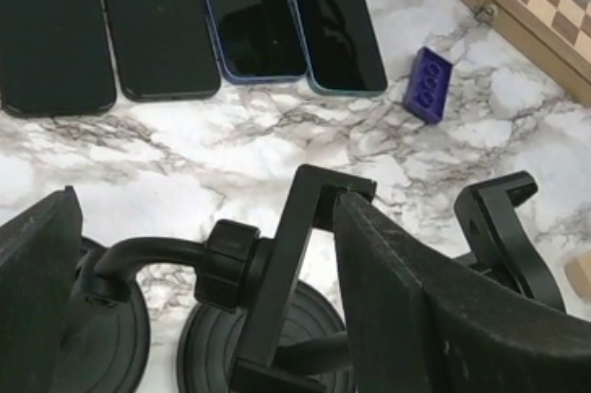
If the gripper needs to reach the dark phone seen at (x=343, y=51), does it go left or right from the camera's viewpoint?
right
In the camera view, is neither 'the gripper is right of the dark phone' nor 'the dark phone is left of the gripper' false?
no
